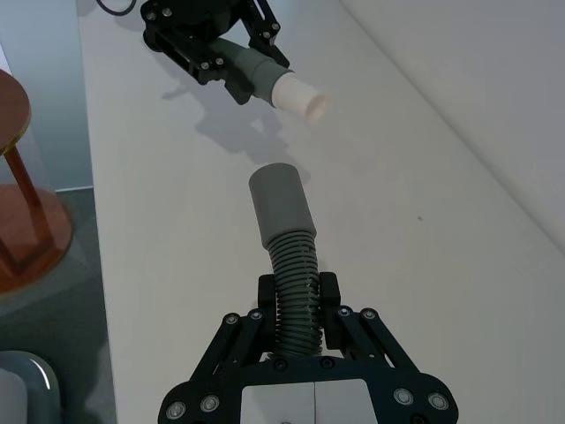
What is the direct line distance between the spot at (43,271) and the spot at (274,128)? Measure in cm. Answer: Approximately 94.5 cm.
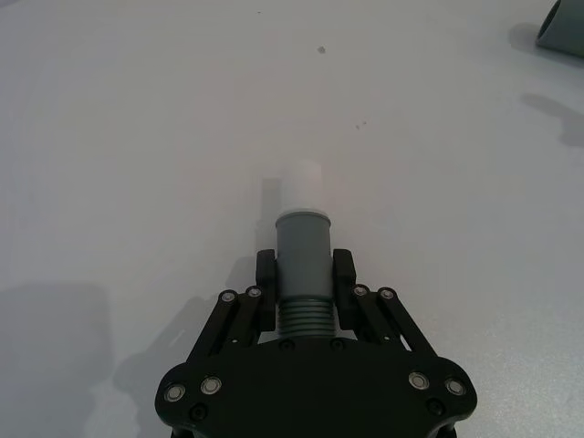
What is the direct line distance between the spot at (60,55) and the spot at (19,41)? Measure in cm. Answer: Approximately 2.8 cm.
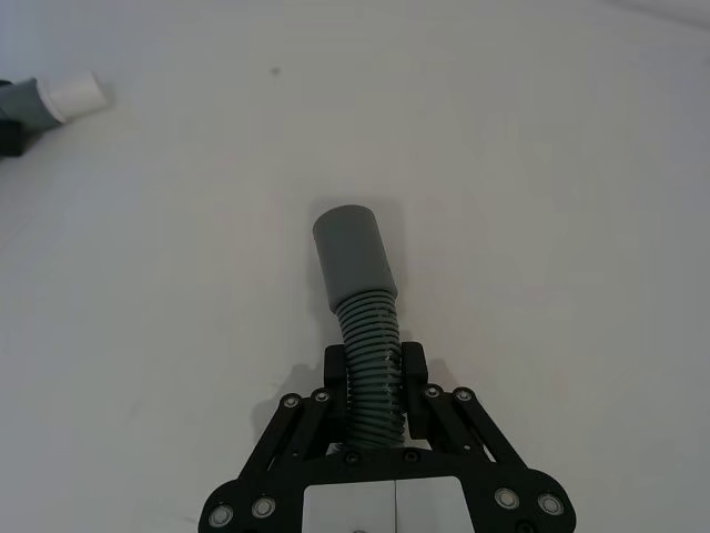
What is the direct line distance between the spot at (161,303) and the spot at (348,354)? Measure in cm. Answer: Approximately 9.2 cm.
